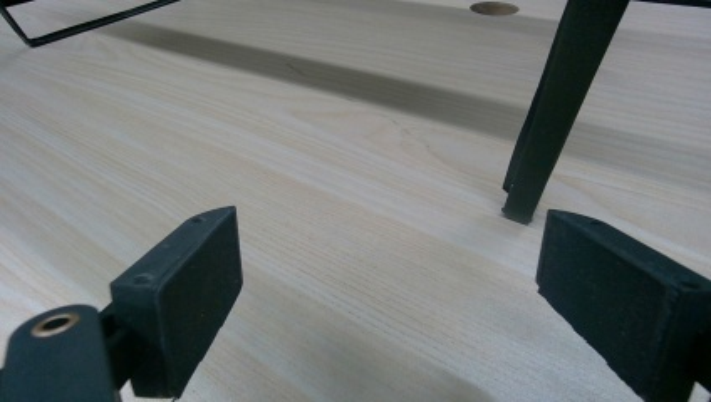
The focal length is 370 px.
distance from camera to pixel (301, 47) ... 17.7 inches
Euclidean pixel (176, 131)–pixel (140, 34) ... 11.6 inches
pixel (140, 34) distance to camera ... 19.9 inches
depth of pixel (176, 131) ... 12.5 inches
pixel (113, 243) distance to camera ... 8.9 inches
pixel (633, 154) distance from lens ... 10.8 inches
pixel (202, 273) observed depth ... 3.0 inches
